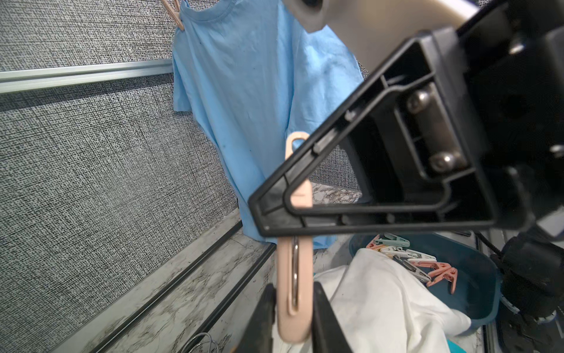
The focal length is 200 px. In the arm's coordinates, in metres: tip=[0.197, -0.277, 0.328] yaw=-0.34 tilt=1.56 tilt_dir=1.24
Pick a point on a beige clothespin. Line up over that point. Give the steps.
Beige clothespin: at (300, 300)
Spot straight below the gripper: (288, 291)
Offset right in the image: about 0.007 m
Offset up in the image: about -0.016 m
Image right, in the arm's axes = (cos(yaw), sin(yaw)) = (cos(-0.34), sin(-0.34)) = (0.943, -0.333)
Image up, in the arm's axes = (-sin(yaw), cos(yaw)) = (0.333, 0.943)
Move = offset right * image right + offset up * image up = 0.007 * (0.943, -0.333) + (-0.016) * (0.333, 0.943) = (0.001, -0.017) m
Target = tip + move = (0.197, -0.277) + (0.001, -0.017) = (0.198, -0.294) m
Distance to move = sqrt(0.001^2 + (-0.017)^2) = 0.017 m
Lined up before the move (within 0.02 m)? 0.017 < 0.02, so yes
